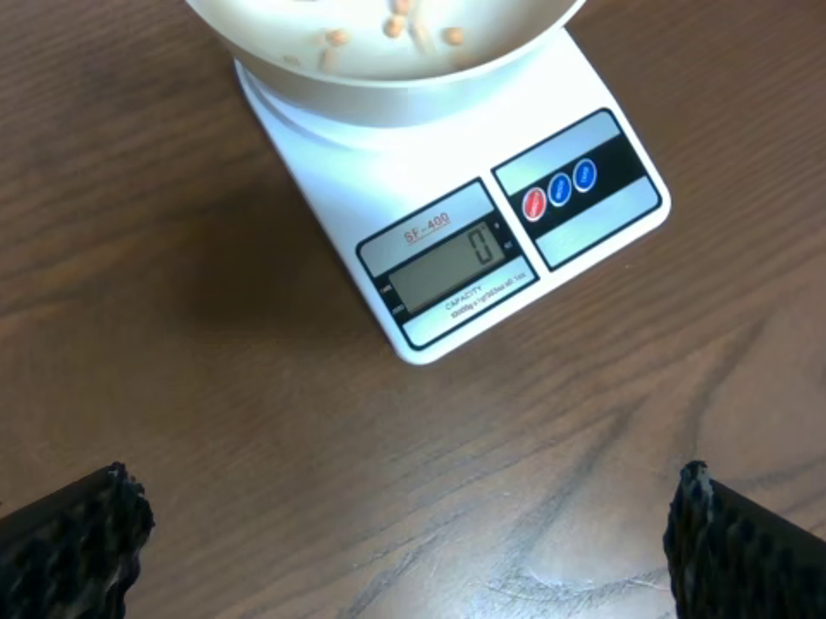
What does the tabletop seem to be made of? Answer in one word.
Wood
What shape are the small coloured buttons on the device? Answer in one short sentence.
The small coloured buttons are round.
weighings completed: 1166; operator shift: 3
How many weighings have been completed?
1166 weighings
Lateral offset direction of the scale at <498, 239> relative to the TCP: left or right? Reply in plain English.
Right!
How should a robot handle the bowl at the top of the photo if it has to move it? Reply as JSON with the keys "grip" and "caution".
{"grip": "pinch the rim gently and lift straight up", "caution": "keep it level so the small pieces inside don't spill"}
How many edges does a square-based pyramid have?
Eight edges
